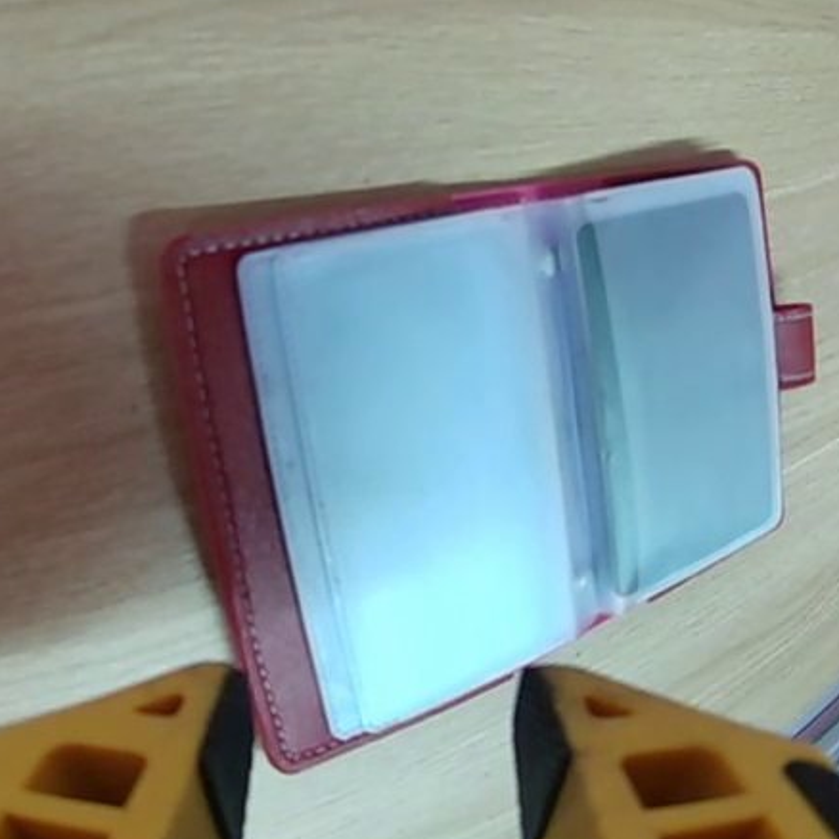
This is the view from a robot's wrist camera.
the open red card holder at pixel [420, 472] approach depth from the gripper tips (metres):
0.057
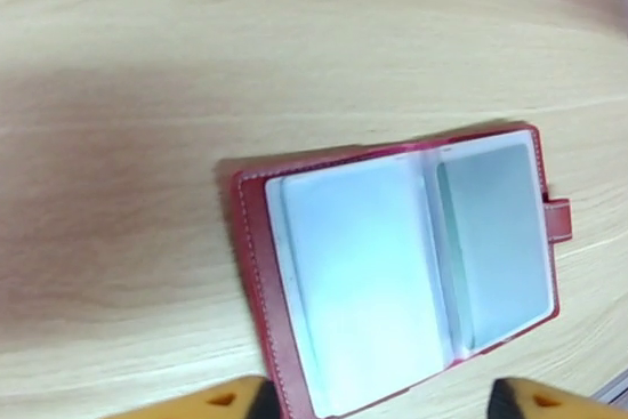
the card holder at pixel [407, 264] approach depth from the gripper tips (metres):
0.091
